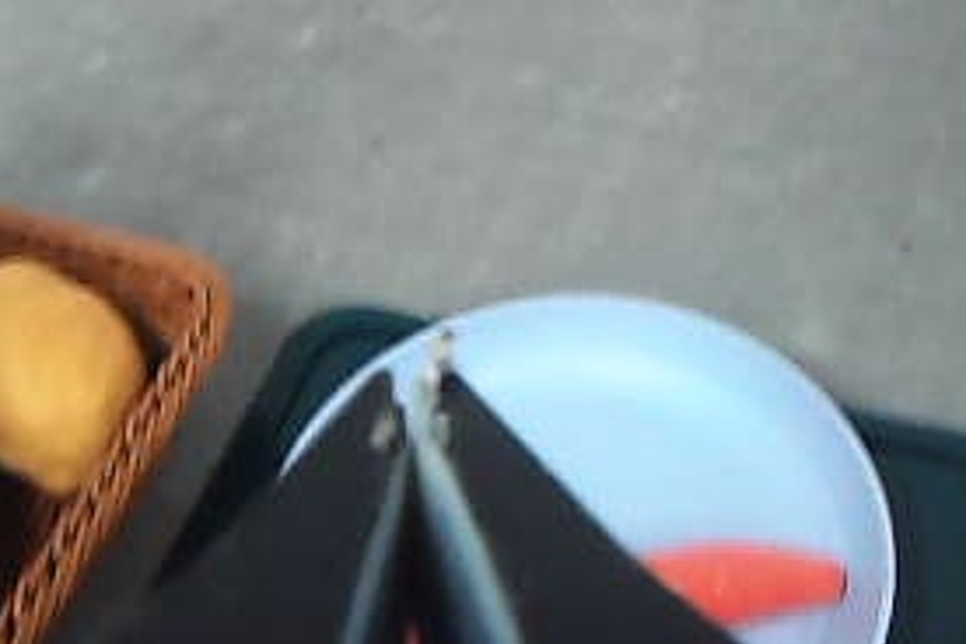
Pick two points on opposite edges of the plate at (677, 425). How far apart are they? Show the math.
Actual size ≈ 18.2 cm
Opposite edges: (398, 346), (893, 570)
Size in the image = √((893 − 398)² + (570 − 346)²) = 543 px
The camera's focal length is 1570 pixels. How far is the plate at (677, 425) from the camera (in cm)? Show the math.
Depth = focal length × actual size / size in the image = 1570 × 18.2 / 543 = 52.6 cm
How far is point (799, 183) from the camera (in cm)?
63.3
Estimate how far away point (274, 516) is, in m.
0.101
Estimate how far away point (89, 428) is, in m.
0.521
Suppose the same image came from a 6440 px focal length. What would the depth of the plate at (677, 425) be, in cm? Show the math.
Depth = focal length × actual size / size in the image = 6440 × 18.2 / 543 = 215.9 cm
